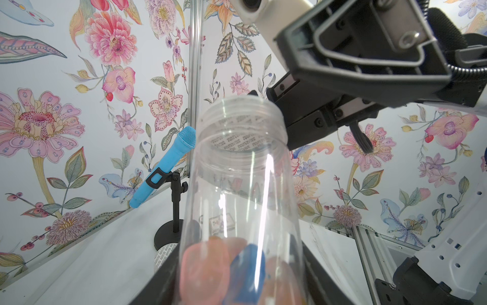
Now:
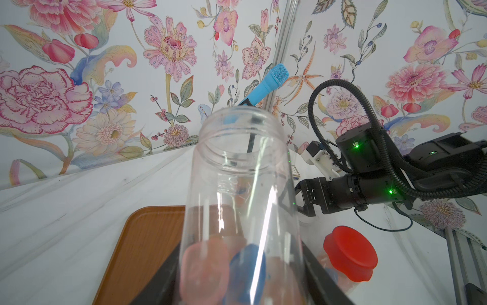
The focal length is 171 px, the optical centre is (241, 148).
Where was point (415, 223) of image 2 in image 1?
[332, 230]
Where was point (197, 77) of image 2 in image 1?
[89, 148]
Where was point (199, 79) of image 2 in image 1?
[94, 148]
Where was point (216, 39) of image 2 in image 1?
[110, 100]
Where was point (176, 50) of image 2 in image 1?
[46, 125]
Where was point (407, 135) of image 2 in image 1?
[310, 159]
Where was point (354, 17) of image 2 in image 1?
[250, 68]
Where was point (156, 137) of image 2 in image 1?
[30, 244]
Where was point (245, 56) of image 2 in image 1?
[153, 108]
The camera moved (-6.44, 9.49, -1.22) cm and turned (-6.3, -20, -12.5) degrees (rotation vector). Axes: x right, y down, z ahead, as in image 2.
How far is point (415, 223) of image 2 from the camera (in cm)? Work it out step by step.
Same point in image 1: (332, 230)
Lens distortion: small, but non-square pixels can throw off triangulation
Depth ≈ 49.8 cm
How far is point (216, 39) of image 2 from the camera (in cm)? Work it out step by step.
Same point in image 1: (110, 100)
Lens distortion: small, but non-square pixels can throw off triangulation
Depth ≈ 56.4 cm
